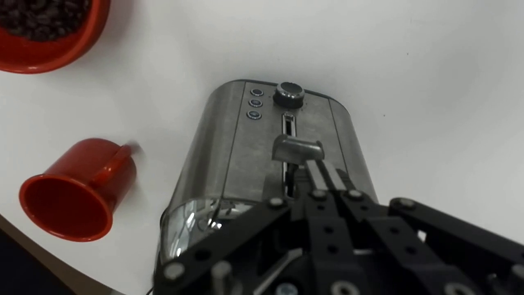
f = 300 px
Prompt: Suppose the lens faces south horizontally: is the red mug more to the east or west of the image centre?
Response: East.

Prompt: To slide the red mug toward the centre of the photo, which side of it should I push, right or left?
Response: Left.

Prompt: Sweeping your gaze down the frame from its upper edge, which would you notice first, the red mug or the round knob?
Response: The round knob.

